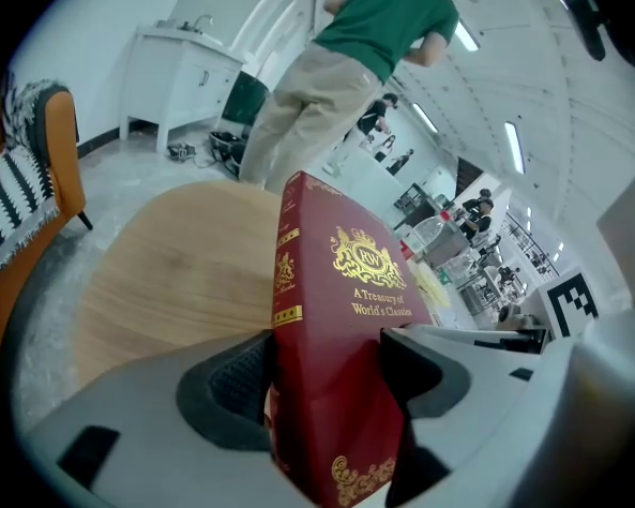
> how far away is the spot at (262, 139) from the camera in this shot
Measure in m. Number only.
0.675
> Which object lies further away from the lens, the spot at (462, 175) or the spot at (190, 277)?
spot at (462, 175)
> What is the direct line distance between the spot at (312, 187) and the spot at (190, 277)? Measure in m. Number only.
0.176
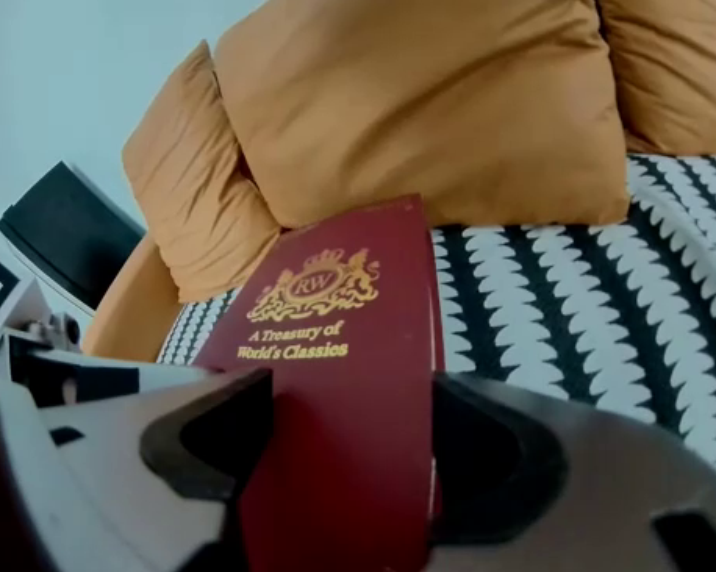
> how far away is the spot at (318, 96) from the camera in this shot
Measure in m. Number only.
0.187
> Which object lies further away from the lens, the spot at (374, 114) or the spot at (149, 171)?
spot at (149, 171)
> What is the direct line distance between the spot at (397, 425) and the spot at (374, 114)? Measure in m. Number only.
0.222
